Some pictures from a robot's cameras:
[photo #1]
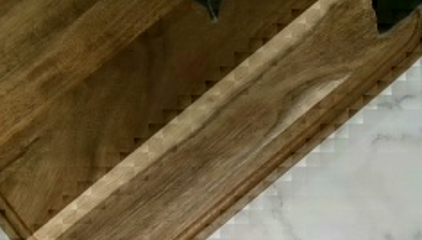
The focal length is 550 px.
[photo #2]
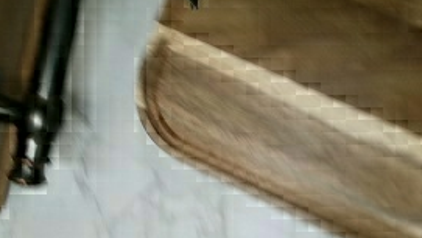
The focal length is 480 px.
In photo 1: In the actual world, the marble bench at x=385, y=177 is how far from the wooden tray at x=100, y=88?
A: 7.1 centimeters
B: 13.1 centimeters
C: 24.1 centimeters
C: 24.1 centimeters
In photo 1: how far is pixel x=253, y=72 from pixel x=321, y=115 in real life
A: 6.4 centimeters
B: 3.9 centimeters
A: 6.4 centimeters
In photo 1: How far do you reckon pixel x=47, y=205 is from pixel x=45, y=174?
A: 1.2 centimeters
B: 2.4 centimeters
B: 2.4 centimeters
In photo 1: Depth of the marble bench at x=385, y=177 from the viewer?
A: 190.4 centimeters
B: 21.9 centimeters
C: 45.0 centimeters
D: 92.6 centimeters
C: 45.0 centimeters
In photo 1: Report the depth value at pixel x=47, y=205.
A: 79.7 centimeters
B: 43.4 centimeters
B: 43.4 centimeters
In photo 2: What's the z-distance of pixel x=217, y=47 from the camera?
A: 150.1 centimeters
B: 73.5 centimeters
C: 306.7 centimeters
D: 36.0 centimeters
D: 36.0 centimeters
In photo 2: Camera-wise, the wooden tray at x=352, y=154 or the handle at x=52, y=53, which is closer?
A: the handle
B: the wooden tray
A: the handle
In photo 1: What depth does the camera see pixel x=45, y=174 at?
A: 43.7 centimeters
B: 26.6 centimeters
A: 43.7 centimeters
